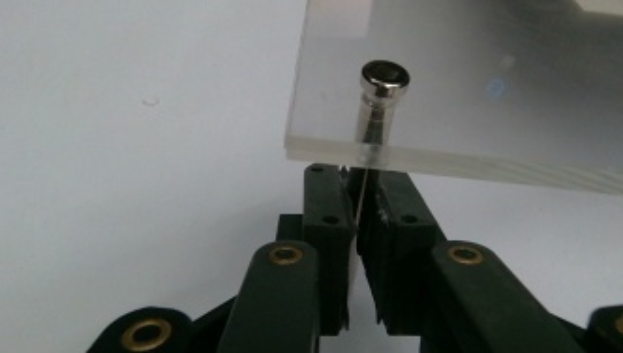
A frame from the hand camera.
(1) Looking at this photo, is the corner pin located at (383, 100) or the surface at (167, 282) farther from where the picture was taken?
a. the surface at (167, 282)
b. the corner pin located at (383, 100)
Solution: a. the surface at (167, 282)
